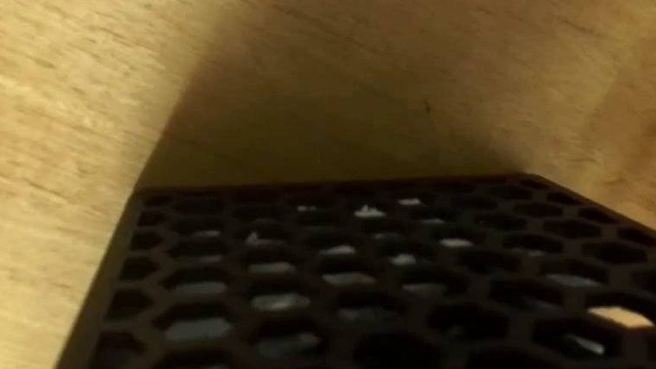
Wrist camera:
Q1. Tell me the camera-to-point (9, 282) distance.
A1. about 19.6 centimetres

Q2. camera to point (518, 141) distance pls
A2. about 21.5 centimetres

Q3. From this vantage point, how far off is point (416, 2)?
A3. about 19.7 centimetres

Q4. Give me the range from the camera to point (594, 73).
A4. about 21.3 centimetres

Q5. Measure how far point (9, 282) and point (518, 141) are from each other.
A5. about 17.0 centimetres

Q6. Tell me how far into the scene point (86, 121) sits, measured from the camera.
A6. about 18.8 centimetres

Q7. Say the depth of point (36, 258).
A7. about 19.6 centimetres

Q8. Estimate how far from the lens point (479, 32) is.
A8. about 20.2 centimetres

